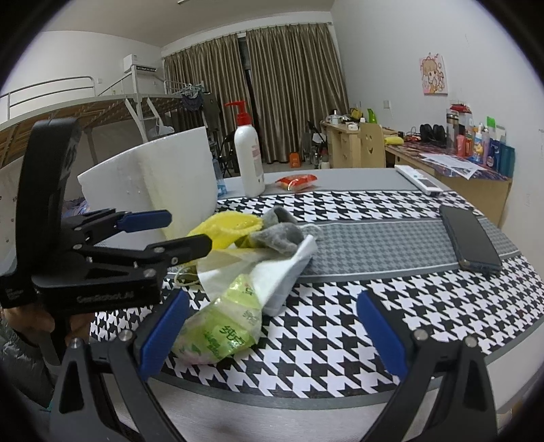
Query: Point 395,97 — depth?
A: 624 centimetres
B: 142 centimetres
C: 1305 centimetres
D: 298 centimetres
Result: B
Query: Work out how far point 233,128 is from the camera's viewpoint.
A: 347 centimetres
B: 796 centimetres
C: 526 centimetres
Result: A
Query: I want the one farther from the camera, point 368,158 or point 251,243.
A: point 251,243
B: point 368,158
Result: B
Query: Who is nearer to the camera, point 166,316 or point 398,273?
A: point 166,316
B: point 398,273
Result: A
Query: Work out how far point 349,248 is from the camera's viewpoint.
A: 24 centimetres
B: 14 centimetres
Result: A
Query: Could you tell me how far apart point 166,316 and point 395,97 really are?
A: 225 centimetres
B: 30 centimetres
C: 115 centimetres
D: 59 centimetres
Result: A
